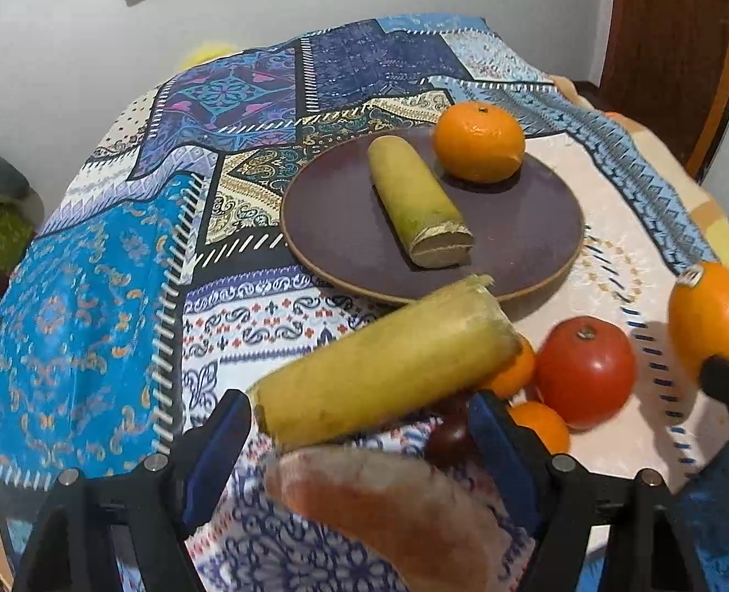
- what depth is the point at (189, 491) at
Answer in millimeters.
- I'd estimate 61 mm.
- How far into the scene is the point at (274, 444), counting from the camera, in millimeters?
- The depth is 139 mm.
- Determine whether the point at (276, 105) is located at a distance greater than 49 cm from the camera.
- no
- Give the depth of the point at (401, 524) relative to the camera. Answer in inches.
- It's 4.1 in away.
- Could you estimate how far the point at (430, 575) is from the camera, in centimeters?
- Close to 9.3 cm.
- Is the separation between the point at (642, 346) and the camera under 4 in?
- no
